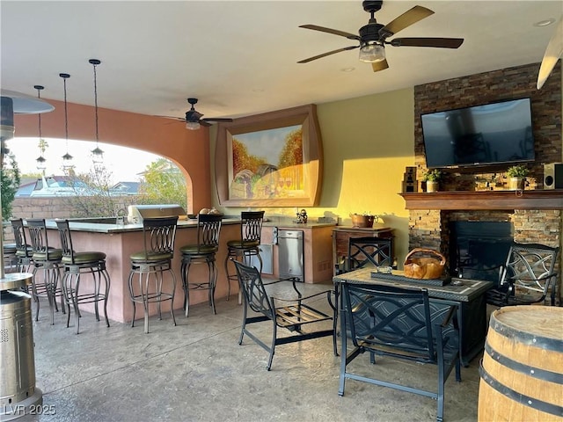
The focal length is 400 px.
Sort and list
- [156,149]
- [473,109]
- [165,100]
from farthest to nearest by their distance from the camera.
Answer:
1. [156,149]
2. [165,100]
3. [473,109]

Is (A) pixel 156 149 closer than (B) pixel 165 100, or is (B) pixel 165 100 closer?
(B) pixel 165 100

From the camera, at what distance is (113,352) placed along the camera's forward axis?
3385mm

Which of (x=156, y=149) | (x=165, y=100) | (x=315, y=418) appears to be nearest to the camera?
(x=315, y=418)

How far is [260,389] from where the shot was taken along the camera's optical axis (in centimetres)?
266

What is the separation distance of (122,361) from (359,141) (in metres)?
4.66

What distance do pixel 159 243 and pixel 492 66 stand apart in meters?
4.49

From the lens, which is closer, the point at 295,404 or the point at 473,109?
the point at 295,404

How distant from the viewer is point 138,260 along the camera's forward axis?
394 centimetres

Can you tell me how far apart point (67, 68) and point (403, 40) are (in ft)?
12.5

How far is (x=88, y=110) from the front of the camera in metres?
6.58

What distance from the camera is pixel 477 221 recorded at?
536 cm

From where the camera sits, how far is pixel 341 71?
4.97 m

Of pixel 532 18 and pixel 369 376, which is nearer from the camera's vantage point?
pixel 369 376

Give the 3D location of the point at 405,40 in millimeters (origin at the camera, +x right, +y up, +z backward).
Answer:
(1001, 1378, -3211)

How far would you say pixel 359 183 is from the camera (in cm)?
638

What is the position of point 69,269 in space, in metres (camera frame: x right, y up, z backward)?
(-2.13, -0.59, -3.98)

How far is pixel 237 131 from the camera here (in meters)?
7.82

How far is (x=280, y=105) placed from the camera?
6805 mm

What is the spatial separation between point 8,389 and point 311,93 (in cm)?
512

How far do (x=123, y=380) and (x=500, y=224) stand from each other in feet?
15.5

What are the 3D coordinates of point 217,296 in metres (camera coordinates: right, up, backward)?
(-0.82, -1.11, -5.12)

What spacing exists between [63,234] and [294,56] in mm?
3083
